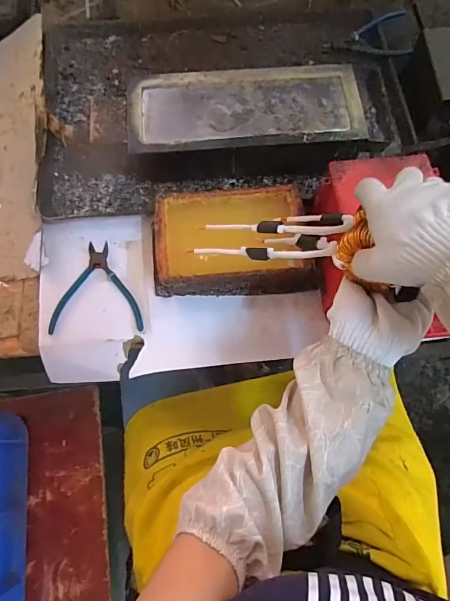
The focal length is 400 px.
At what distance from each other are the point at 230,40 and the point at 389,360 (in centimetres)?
66.3

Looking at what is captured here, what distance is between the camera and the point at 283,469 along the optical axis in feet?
1.110

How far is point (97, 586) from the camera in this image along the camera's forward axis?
0.559 m

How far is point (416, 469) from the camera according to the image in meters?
0.539

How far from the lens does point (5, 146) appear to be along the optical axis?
67.0 centimetres

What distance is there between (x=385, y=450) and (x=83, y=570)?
0.453 m

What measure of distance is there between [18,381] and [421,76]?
1.269 m

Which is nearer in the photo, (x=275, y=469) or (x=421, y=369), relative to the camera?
(x=275, y=469)

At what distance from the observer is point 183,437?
57.7cm

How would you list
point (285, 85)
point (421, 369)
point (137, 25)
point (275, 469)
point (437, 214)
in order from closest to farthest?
1. point (437, 214)
2. point (275, 469)
3. point (285, 85)
4. point (137, 25)
5. point (421, 369)

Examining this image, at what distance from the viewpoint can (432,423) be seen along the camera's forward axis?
51.72 inches

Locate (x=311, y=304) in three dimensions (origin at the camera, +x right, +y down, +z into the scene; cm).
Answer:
(12.3, 0.6, 57.3)

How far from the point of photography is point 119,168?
630 mm

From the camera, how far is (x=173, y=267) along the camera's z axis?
522 mm

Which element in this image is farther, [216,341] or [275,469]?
[216,341]

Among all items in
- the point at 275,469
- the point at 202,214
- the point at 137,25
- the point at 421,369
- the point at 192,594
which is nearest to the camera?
the point at 192,594

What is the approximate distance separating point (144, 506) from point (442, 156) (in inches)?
27.67

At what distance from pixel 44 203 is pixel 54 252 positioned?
0.298 feet

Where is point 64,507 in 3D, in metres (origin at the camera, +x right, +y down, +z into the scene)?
(-0.238, 0.306, 0.594)

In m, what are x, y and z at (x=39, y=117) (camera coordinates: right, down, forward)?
(-0.284, -0.281, 0.616)

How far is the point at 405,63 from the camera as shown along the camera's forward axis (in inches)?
28.79

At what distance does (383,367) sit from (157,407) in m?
0.381

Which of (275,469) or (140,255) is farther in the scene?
(140,255)
